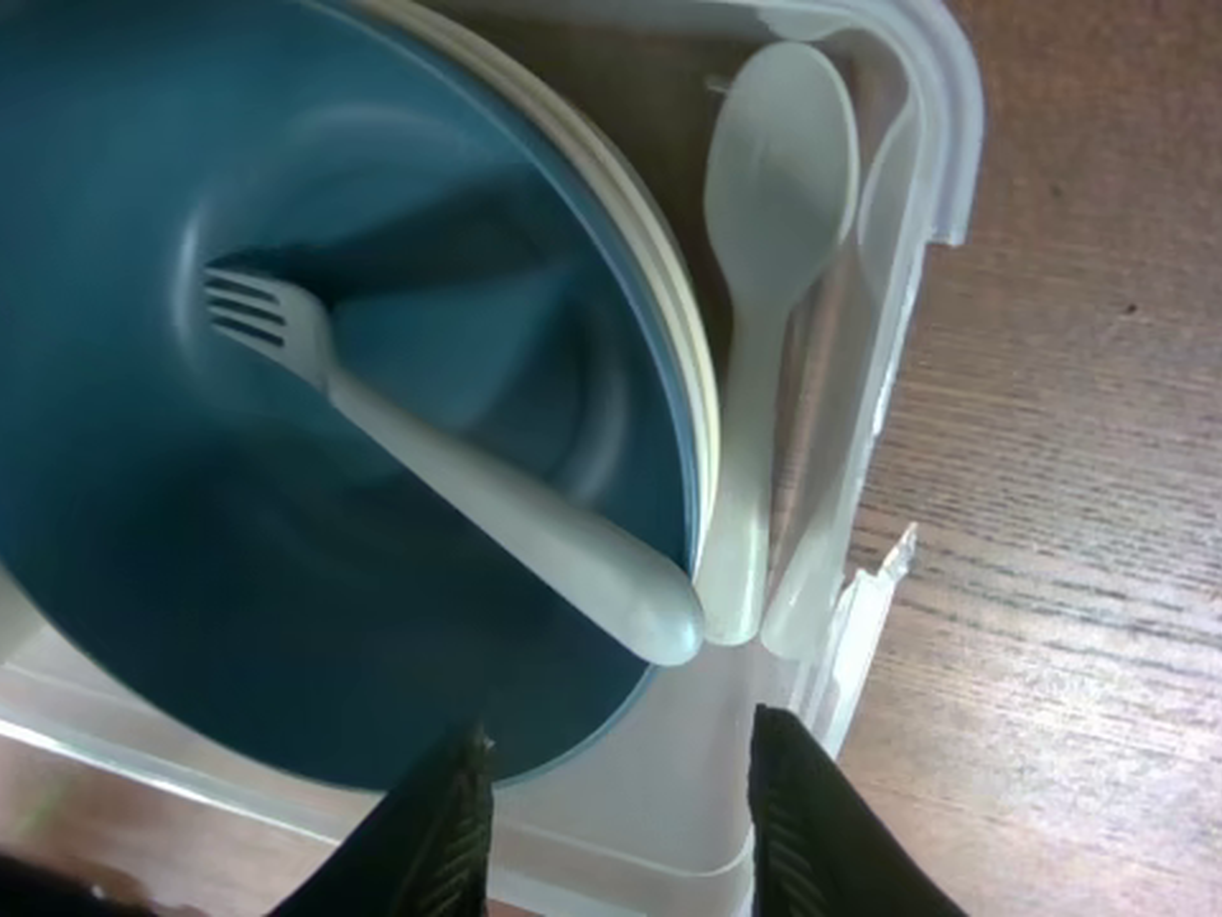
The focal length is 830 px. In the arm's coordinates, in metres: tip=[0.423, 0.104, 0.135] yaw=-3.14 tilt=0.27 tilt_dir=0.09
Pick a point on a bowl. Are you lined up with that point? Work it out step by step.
Bowl: pixel (138, 141)
Spot straight below the gripper: (742, 369)
Offset right in the picture ≈ -0.124 m
Offset up in the picture ≈ 0.056 m
Picture right, in the arm's axes = (cos(yaw), sin(yaw)) = (cos(-3.14), sin(-3.14)) = (-1.000, -0.002)
Picture up, in the arm's axes = (-sin(yaw), cos(yaw)) = (0.002, -1.000)
Move = offset right · picture right + offset up · picture up = -0.124 · (-1.000, -0.002) + 0.056 · (0.002, -1.000) = (0.124, -0.056) m
Goal = tip + move = (0.423, 0.104) + (0.124, -0.056) = (0.547, 0.048) m
Distance to move = √(0.124² + (-0.056)²) = 0.136 m
Lined up (within 0.02 m)? 0.136 ≥ 0.02, so no
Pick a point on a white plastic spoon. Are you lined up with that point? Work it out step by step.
White plastic spoon: pixel (777, 194)
Spot straight below the gripper: (742, 369)
Offset right in the picture ≈ 0.006 m
Offset up in the picture ≈ 0.045 m
Picture right, in the arm's axes = (cos(yaw), sin(yaw)) = (cos(-3.14), sin(-3.14)) = (-1.000, -0.002)
Picture up, in the arm's axes = (-sin(yaw), cos(yaw)) = (0.002, -1.000)
Move = offset right · picture right + offset up · picture up = 0.006 · (-1.000, -0.002) + 0.045 · (0.002, -1.000) = (-0.006, -0.045) m
Goal = tip + move = (0.423, 0.104) + (-0.006, -0.045) = (0.417, 0.059) m
Distance to move = √((-0.006)² + (-0.045)²) = 0.045 m
Lined up (within 0.02 m)? 0.045 ≥ 0.02, so no
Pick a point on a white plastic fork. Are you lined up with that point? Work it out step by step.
White plastic fork: pixel (596, 564)
Spot straight below the gripper: (742, 369)
Offset right in the picture ≈ -0.013 m
Offset up in the picture ≈ -0.006 m
Picture right, in the arm's axes = (cos(yaw), sin(yaw)) = (cos(-3.14), sin(-3.14)) = (-1.000, -0.002)
Picture up, in the arm's axes = (-sin(yaw), cos(yaw)) = (0.002, -1.000)
Move = offset right · picture right + offset up · picture up = -0.013 · (-1.000, -0.002) + (-0.006) · (0.002, -1.000) = (0.013, 0.006) m
Goal = tip + move = (0.423, 0.104) + (0.013, 0.006) = (0.436, 0.110) m
Distance to move = √(0.013² + 0.006²) = 0.014 m
Lined up (within 0.02 m)? 0.014 < 0.02, so yes
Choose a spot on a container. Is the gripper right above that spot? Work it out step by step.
Container: pixel (619, 836)
Spot straight below the gripper: (742, 369)
Offset right in the picture ≈ -0.013 m
Offset up in the picture ≈ -0.097 m
Picture right, in the arm's axes = (cos(yaw), sin(yaw)) = (cos(-3.14), sin(-3.14)) = (-1.000, -0.002)
Picture up, in the arm's axes = (-sin(yaw), cos(yaw)) = (0.002, -1.000)
Move = offset right · picture right + offset up · picture up = -0.013 · (-1.000, -0.002) + (-0.097) · (0.002, -1.000) = (0.013, 0.097) m
Goal = tip + move = (0.423, 0.104) + (0.013, 0.097) = (0.436, 0.201) m
Distance to move = √(0.013² + 0.097²) = 0.098 m
Lined up (within 0.02 m)? 0.098 ≥ 0.02, so no
